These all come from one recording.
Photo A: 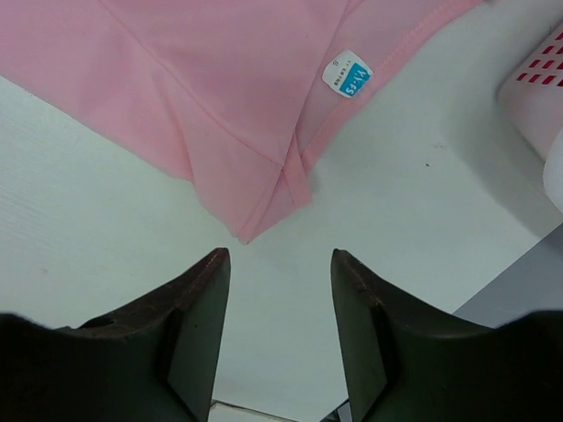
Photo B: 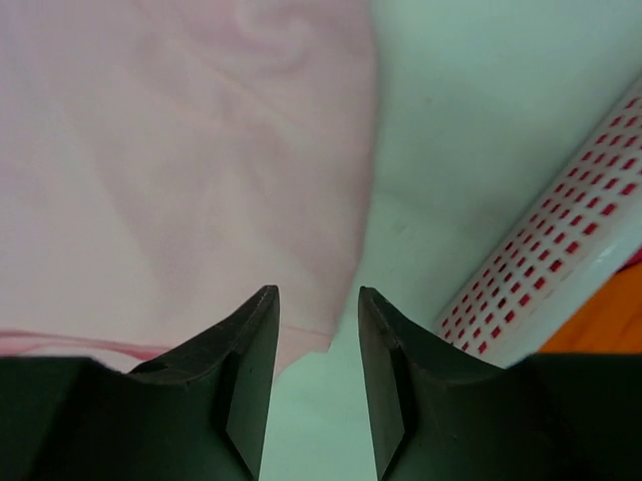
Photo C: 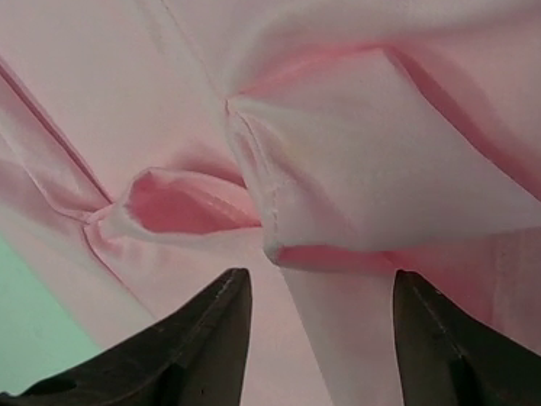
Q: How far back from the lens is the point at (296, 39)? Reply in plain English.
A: Close to 15.3 cm.
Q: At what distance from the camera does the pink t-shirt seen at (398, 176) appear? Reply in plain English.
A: Looks like 14.4 cm.
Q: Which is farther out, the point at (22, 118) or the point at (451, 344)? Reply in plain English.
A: That's the point at (22, 118).
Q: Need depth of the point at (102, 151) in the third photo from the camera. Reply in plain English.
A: Roughly 22.3 cm from the viewpoint.
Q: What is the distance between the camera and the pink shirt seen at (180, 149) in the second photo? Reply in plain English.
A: 21.9 cm from the camera.
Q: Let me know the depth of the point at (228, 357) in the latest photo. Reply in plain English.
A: 12.3 cm.
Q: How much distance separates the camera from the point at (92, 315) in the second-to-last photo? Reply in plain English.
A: Roughly 26.0 cm.
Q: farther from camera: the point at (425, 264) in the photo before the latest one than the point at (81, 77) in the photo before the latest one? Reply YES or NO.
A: YES
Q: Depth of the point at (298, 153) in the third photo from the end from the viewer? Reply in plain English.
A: It's 25.1 cm away.
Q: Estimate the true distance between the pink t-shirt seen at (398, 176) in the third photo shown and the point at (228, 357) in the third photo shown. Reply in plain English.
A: The distance is about 6.1 cm.
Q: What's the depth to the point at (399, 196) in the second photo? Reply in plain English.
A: The point at (399, 196) in the second photo sits about 23.8 cm away.
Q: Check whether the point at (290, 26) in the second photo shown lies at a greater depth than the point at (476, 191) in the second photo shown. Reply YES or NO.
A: NO
